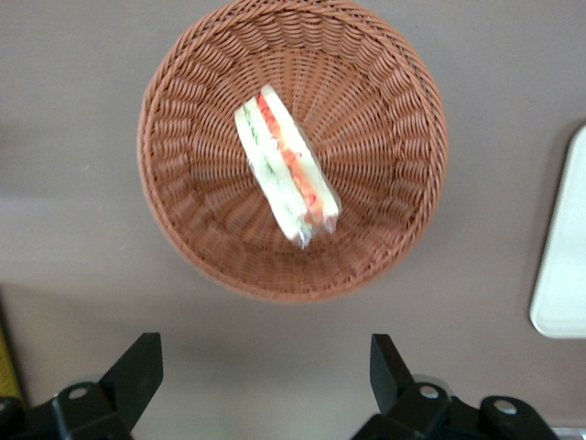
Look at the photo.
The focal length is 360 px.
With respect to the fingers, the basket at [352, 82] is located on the right.
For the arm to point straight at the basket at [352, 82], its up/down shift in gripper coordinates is 16 centimeters up.
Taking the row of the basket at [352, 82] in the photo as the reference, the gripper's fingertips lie below it.
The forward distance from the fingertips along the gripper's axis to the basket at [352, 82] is 22 centimeters.
